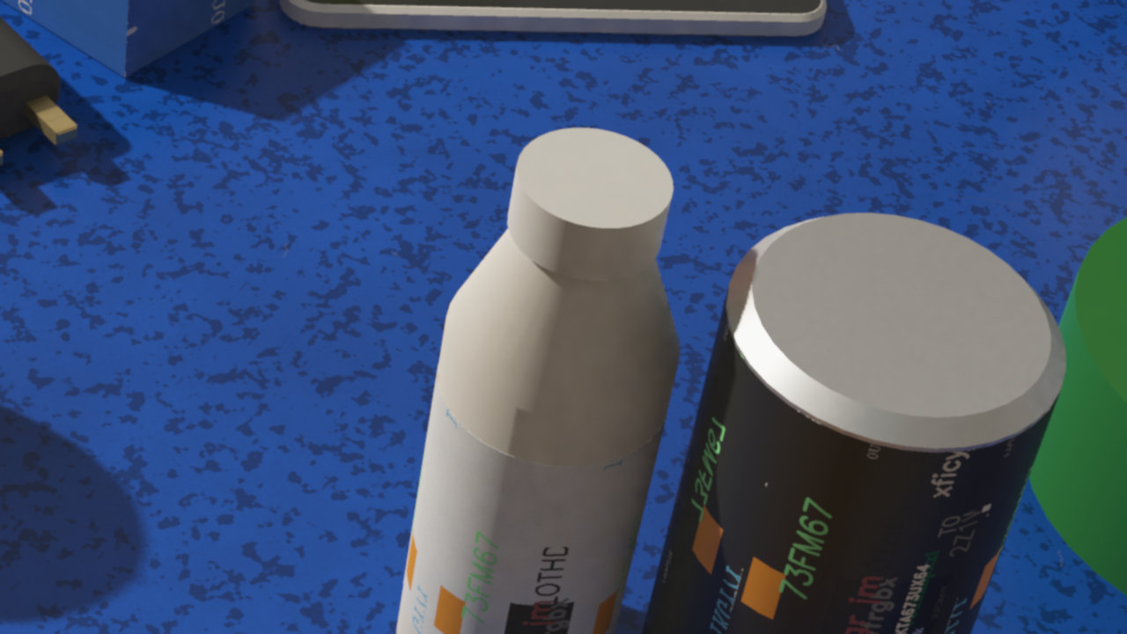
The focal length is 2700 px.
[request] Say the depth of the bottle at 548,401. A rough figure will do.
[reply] In this image, the depth of the bottle at 548,401 is roughly 52 centimeters.
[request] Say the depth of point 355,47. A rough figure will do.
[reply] In this image, the depth of point 355,47 is roughly 76 centimeters.
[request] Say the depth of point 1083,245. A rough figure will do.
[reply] In this image, the depth of point 1083,245 is roughly 74 centimeters.
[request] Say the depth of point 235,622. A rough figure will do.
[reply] In this image, the depth of point 235,622 is roughly 59 centimeters.
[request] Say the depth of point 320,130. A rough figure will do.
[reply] In this image, the depth of point 320,130 is roughly 73 centimeters.
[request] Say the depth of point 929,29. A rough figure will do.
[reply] In this image, the depth of point 929,29 is roughly 81 centimeters.
